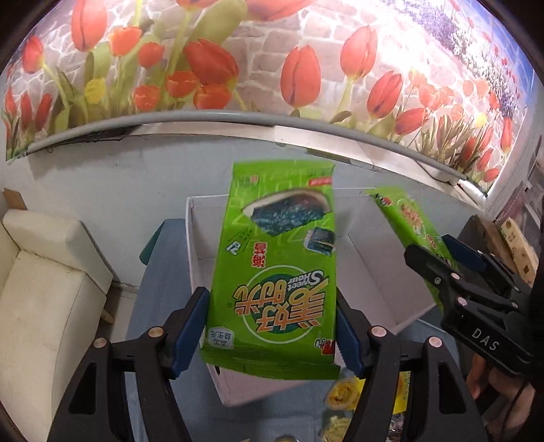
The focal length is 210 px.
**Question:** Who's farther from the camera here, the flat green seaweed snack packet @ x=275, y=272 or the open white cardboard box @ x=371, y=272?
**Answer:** open white cardboard box

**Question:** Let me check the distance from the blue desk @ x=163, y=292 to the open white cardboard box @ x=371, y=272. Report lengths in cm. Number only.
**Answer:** 34.0

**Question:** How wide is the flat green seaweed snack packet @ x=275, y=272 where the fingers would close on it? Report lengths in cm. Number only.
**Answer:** 6.7

